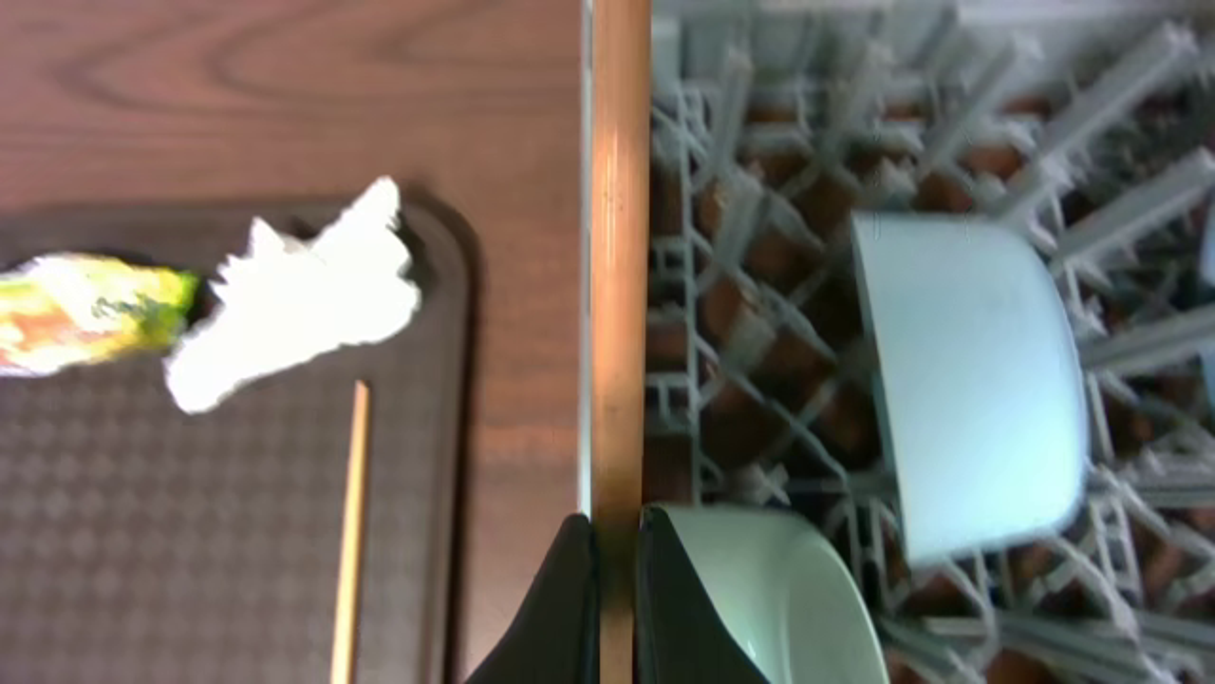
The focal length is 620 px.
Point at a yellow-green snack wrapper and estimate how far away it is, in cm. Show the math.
Pixel: (90, 306)
Edge pixels: (99, 257), (99, 361)
Span in the image = 361 - 257 = 104 px
Real span ≈ 5.4 cm
Distance from the camera = focal length × real span / span in the image = 620 × 5.4 / 104 = 32.2 cm
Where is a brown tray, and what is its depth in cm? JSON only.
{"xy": [171, 510], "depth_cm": 29.5}
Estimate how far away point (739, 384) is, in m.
0.28
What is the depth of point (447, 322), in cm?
30.7
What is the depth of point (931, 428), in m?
0.17
